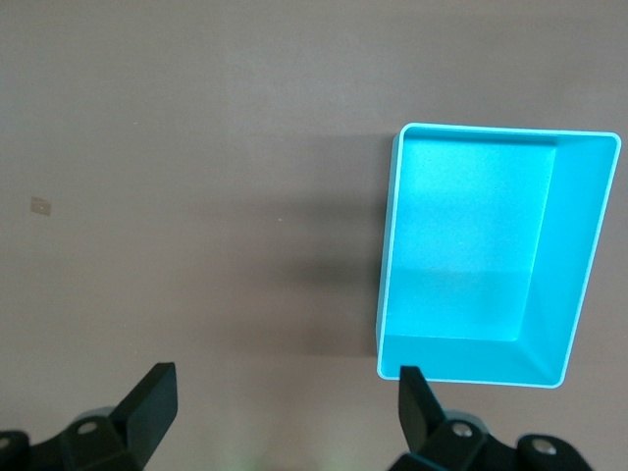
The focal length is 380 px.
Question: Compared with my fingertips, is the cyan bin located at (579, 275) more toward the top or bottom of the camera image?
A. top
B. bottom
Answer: A

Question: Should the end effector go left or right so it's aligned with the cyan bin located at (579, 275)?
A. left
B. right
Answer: B

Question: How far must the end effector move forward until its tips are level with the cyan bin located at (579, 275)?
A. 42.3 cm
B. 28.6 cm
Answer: B

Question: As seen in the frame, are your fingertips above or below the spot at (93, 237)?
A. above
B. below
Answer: B

